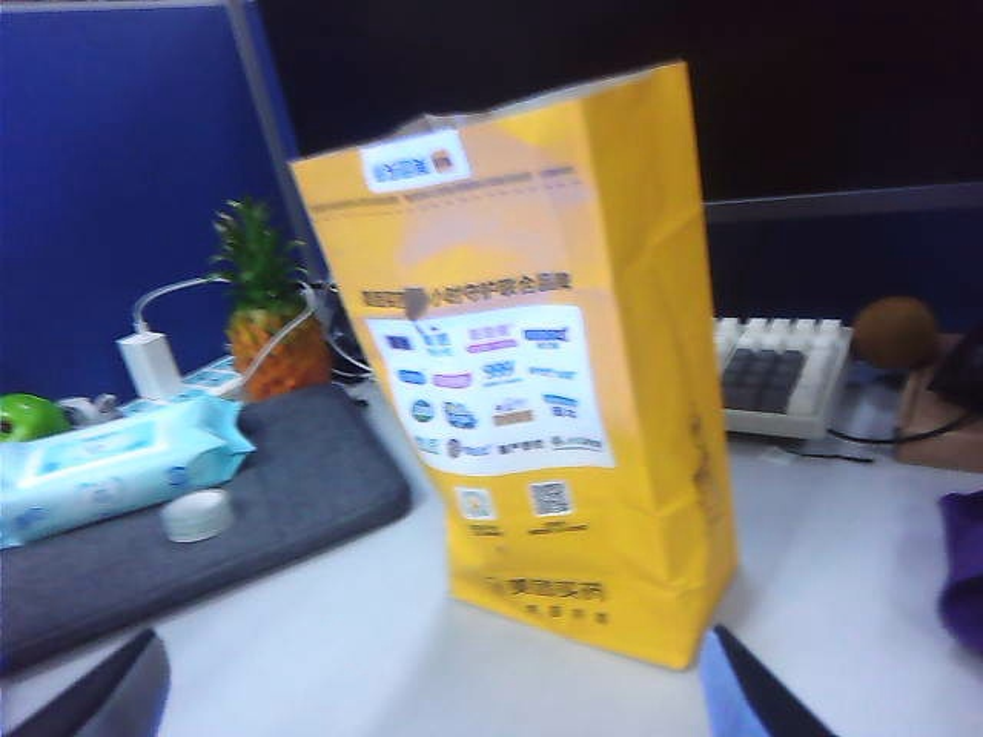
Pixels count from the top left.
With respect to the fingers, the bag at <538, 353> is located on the right.
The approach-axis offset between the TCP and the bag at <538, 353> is 20.5 centimeters.
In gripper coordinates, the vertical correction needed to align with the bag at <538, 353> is 7.5 centimeters down.
